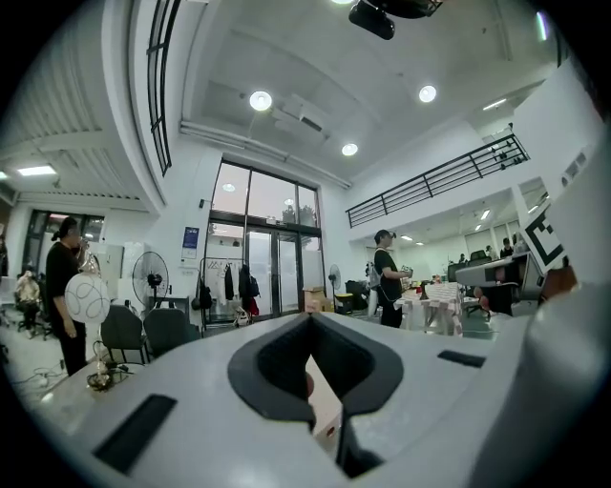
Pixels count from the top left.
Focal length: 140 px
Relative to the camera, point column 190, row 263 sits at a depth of eight feet.
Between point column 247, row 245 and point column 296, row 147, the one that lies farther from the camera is point column 296, row 147.
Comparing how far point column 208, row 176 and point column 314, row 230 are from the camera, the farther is point column 314, row 230.
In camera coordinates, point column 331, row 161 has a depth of seventeen feet.
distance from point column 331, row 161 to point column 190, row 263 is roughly nineteen feet
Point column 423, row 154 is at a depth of eleven feet.
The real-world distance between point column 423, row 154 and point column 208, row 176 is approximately twenty-one feet.
